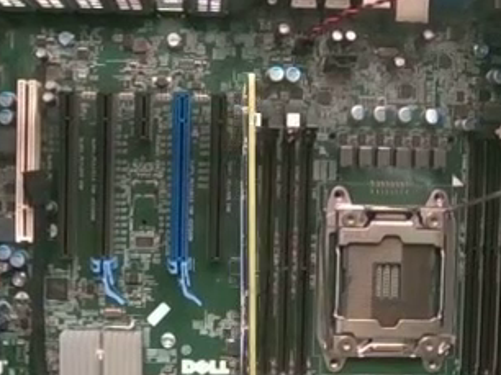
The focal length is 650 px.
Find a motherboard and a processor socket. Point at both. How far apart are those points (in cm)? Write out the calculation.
Motherboard: at (393, 177), depth ≈ 35.9 cm
Processor socket: at (387, 256), depth ≈ 35.7 cm
Offset across the image ≈ 4.4 cm
Depth offset = 35.9 − 35.7 = 0.2 cm
Straight-line distance = √(offset across the image² + depth offset²) = √(4.4² + 0.2²) = 4.4 cm
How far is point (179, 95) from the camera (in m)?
0.346
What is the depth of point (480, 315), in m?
0.361
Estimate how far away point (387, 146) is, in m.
0.358
